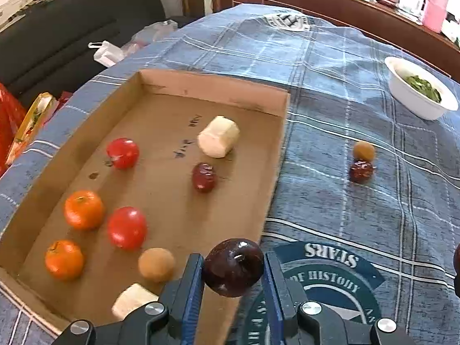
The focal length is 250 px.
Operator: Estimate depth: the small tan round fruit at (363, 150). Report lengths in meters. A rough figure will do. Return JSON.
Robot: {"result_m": 0.25}
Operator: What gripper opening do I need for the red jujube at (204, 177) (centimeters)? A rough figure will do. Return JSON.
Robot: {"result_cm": 2}
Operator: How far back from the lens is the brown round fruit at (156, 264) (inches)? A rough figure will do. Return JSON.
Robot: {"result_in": 7}
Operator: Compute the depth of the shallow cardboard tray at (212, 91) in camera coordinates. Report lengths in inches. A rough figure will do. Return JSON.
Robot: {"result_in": 12}
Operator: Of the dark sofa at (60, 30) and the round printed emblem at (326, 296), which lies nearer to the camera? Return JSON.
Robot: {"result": "round printed emblem"}
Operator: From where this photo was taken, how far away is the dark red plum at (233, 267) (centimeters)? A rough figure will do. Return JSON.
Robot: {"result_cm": 11}
